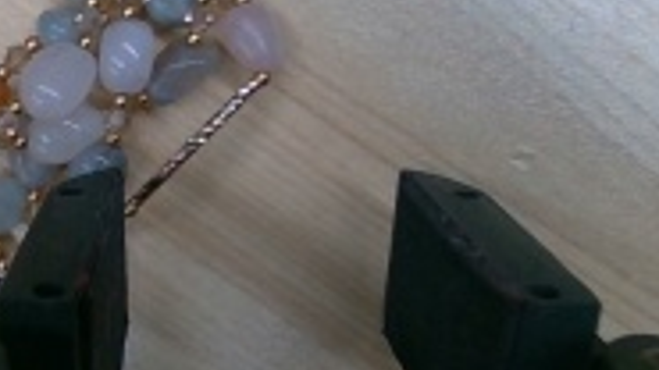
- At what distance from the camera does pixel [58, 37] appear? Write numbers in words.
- eleven centimetres
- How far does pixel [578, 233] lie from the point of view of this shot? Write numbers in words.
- twelve centimetres
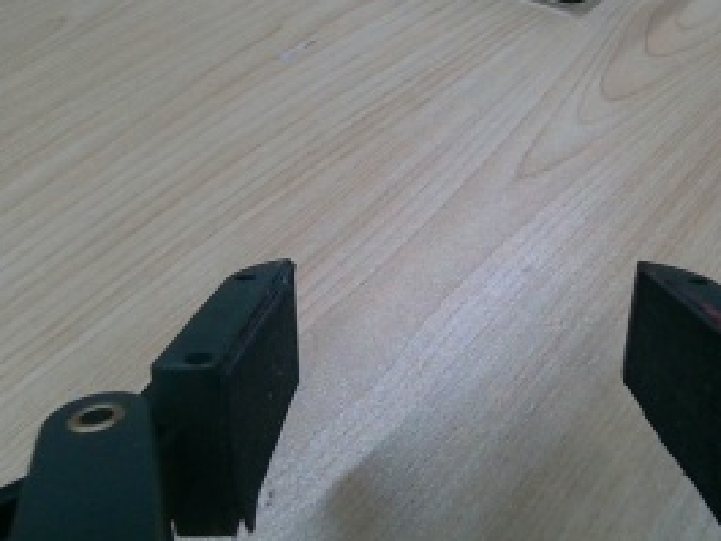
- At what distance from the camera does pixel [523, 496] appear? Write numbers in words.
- eleven centimetres
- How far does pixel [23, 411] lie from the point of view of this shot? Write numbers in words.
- fourteen centimetres
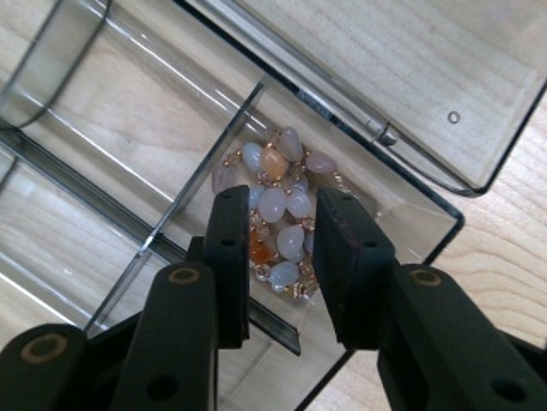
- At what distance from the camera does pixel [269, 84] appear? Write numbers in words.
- thirteen centimetres
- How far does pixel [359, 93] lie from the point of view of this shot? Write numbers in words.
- thirteen centimetres
